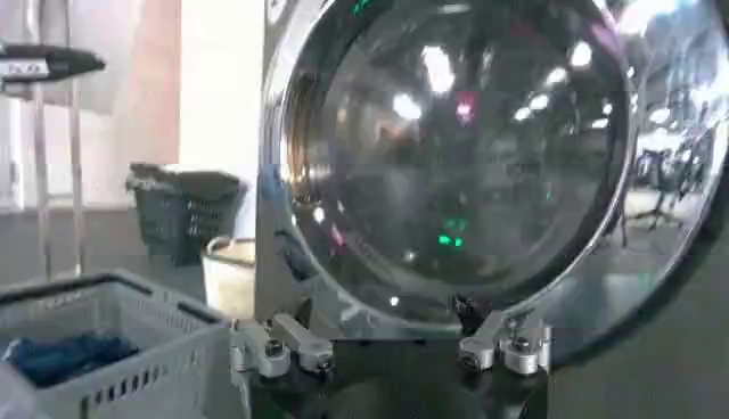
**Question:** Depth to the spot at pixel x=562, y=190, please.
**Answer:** I'd say 418 millimetres.

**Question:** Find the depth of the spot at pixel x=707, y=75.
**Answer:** 341 millimetres or so.

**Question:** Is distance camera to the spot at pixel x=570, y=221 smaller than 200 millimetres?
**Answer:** no

